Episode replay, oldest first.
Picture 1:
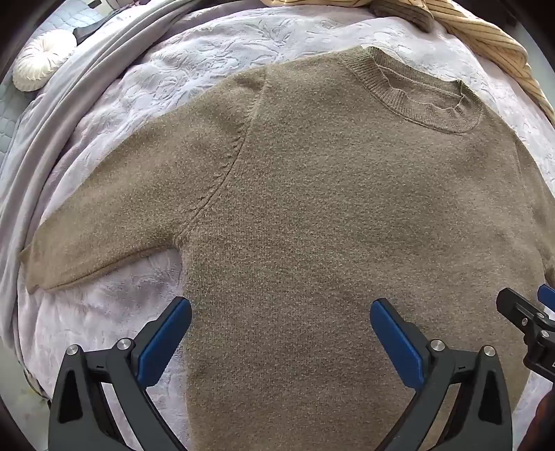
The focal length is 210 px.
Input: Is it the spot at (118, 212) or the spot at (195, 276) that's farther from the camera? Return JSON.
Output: {"answer": "spot at (118, 212)"}
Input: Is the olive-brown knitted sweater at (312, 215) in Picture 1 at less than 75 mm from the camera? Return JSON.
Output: {"answer": false}
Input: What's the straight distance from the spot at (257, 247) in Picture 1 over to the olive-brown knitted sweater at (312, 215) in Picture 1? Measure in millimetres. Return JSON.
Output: {"answer_mm": 41}
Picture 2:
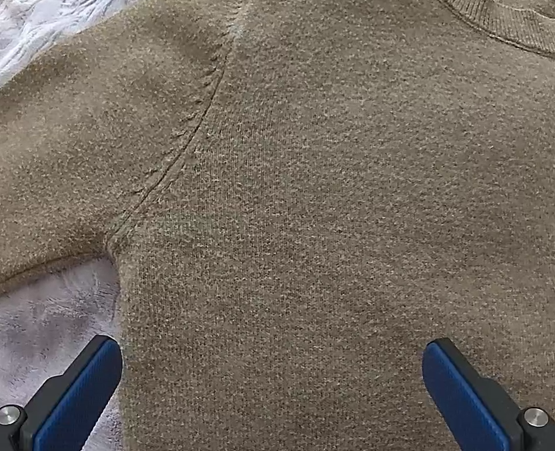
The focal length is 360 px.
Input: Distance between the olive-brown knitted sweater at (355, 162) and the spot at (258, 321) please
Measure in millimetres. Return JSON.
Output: {"answer_mm": 73}
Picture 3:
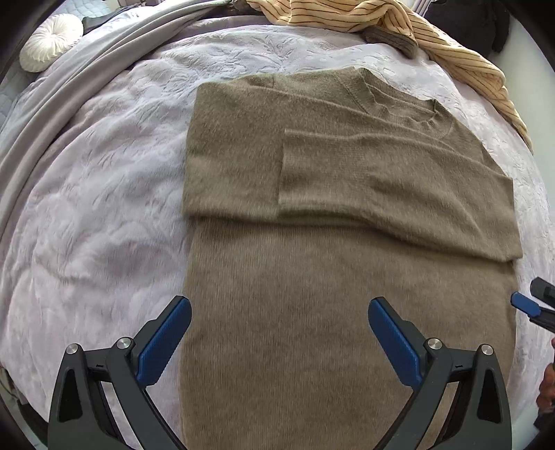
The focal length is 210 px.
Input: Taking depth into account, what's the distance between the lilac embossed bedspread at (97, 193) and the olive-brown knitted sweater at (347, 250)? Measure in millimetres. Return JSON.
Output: {"answer_mm": 246}
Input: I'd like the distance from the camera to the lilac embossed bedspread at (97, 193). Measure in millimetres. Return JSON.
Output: {"answer_mm": 160}
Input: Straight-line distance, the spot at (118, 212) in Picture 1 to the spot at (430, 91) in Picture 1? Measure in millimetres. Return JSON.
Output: {"answer_mm": 338}
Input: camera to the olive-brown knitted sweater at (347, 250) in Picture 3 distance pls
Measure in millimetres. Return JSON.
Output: {"answer_mm": 154}
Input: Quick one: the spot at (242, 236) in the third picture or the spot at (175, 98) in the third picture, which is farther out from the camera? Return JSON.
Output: {"answer": "spot at (175, 98) in the third picture"}
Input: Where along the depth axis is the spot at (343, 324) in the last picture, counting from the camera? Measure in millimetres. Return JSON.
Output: {"answer_mm": 136}
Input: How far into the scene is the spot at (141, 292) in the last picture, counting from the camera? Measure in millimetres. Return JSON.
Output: {"answer_mm": 140}
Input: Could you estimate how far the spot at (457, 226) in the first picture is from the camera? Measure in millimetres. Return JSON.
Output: {"answer_mm": 118}
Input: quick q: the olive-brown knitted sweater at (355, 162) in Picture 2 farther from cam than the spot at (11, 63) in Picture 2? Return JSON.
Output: {"answer": false}
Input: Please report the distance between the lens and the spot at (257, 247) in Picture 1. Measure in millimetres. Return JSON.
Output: {"answer_mm": 138}
